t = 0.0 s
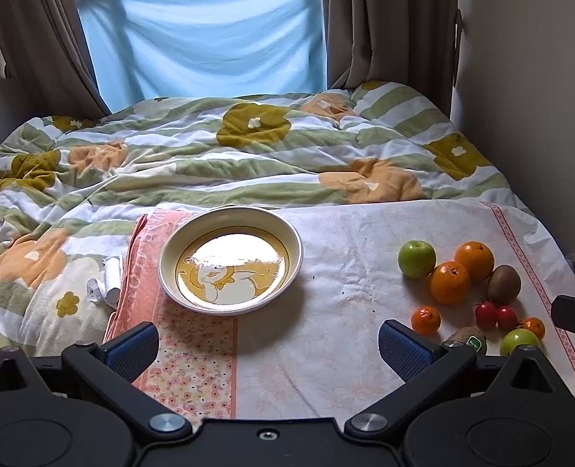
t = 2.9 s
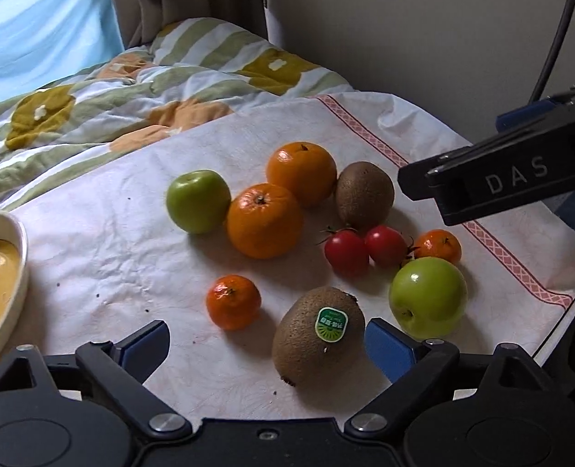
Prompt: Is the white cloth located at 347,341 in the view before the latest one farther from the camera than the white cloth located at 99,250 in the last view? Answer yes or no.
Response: Yes.

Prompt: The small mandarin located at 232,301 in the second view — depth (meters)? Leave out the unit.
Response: 0.21

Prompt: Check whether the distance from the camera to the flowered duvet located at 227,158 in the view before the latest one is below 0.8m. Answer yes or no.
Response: No.

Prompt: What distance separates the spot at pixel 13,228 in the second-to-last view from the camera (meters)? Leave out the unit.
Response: 0.77

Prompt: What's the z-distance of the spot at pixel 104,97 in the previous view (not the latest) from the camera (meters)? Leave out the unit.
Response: 1.48

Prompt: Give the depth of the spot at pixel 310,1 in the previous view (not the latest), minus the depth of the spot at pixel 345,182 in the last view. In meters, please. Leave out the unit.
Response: 1.04

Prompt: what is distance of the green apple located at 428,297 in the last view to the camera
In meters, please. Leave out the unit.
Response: 0.20

